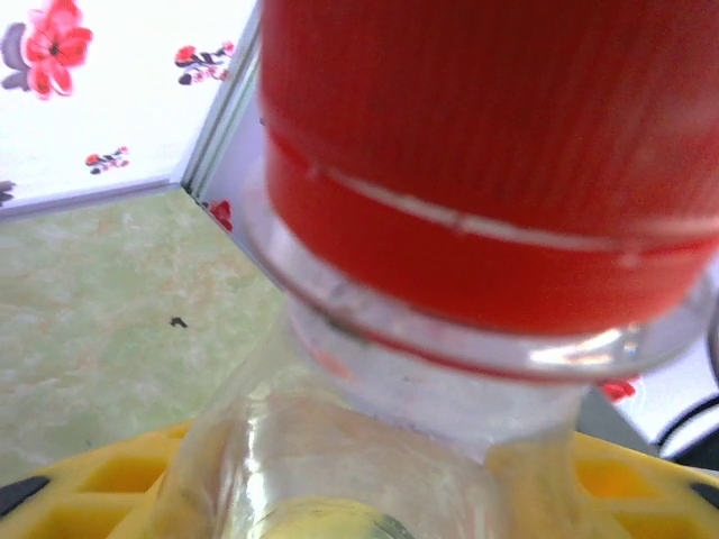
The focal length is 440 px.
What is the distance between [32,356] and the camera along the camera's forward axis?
0.454 meters

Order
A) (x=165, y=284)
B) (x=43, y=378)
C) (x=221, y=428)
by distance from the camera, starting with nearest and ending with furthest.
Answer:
(x=221, y=428)
(x=43, y=378)
(x=165, y=284)

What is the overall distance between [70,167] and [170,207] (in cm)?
15.9

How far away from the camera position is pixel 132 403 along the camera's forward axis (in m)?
0.480

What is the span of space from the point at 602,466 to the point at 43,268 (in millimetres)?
621

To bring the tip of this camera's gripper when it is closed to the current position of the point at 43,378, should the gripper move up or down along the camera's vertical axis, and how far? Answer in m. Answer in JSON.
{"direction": "down", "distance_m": 0.083}

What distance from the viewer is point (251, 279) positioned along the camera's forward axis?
715 millimetres

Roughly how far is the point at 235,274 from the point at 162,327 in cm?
16.2

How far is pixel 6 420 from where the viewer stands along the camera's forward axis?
40.7 cm

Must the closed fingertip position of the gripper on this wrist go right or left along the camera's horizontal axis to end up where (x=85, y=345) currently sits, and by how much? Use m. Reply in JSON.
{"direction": "left", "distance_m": 0.309}

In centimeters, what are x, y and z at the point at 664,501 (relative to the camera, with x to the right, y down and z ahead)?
(4.1, 3.1, 5.8)

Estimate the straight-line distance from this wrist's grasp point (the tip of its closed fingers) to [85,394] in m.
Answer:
0.476

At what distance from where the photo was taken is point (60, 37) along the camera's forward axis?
1.502ft

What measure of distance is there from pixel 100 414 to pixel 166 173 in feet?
1.445

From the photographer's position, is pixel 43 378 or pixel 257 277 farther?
pixel 257 277

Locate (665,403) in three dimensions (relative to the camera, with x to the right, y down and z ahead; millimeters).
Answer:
(399, 176, 570)

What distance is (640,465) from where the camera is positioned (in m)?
0.067

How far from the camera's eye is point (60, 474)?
0.065 metres

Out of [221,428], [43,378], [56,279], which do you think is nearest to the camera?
[221,428]

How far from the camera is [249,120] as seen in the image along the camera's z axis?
0.735m

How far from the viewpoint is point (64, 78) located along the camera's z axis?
49.2 cm

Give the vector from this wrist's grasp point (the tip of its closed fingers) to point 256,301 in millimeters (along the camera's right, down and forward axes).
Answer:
(-161, 21, 593)

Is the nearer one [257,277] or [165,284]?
[165,284]

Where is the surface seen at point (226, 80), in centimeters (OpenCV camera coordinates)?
(-21.1, -29.9, 69.4)

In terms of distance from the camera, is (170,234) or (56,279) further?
(170,234)

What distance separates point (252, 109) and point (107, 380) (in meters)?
0.466

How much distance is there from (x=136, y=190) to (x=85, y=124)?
160mm
